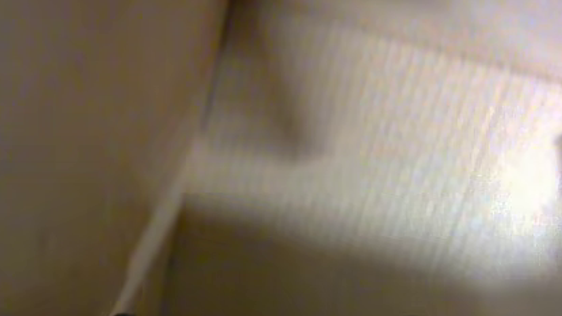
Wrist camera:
(1) Estimate depth: the spot at (549, 213). Report lengths in centimeters. Roughly is fine. Leave out the unit.
Solution: 14
(2) distance from camera to the spot at (334, 120)? Report lengths in centimeters. Roughly is fine. Leave out the unit.
Solution: 14
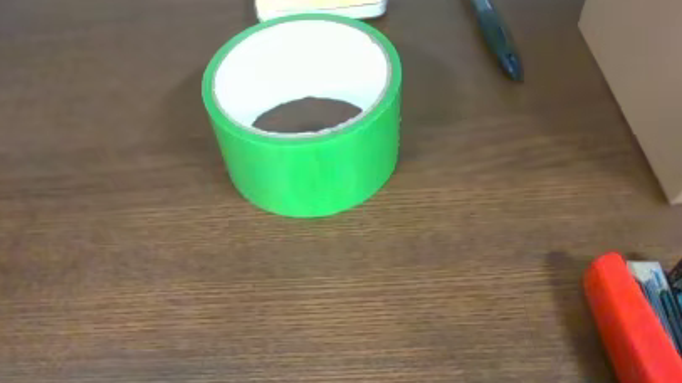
(3) Estimate depth: the spot at (644, 239). Report lengths in centimeters. Roughly is fine. Leave out the unit.
Solution: 24
(4) distance from camera to the spot at (138, 178)? Report lengths in centimeters. Roughly is fine. Leave out the unit.
Solution: 28
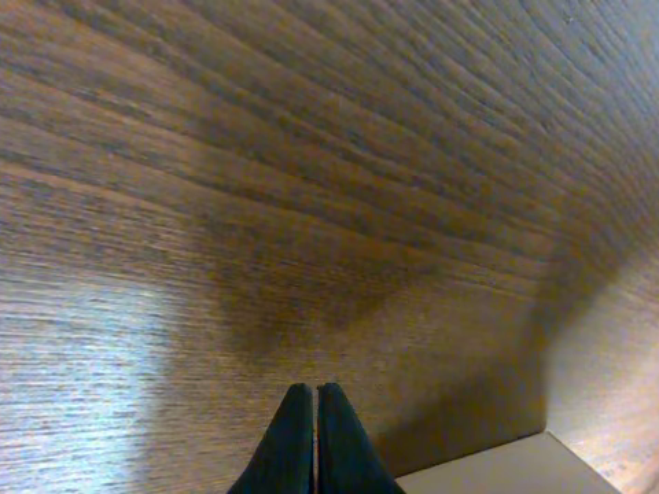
(5) Estimate depth: the spot at (106, 129). Report lengths in centimeters. Roughly is fine. Leave out the unit.
Solution: 7
(6) distance from camera to the spot at (76, 384)? Report lengths in centimeters. Roughly is fine. Leave out the unit.
Solution: 9
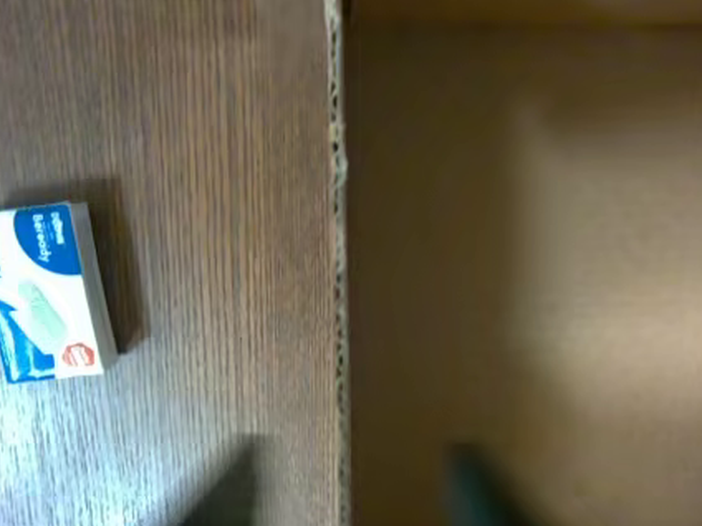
(7) Estimate depth: the spot at (547, 14). Report lengths in centimeters. Roughly is fine. Leave out the unit.
Solution: 16
(8) distance from camera to the spot at (600, 131)? Report lengths in centimeters. Roughly is fine. Leave out the unit.
Solution: 17
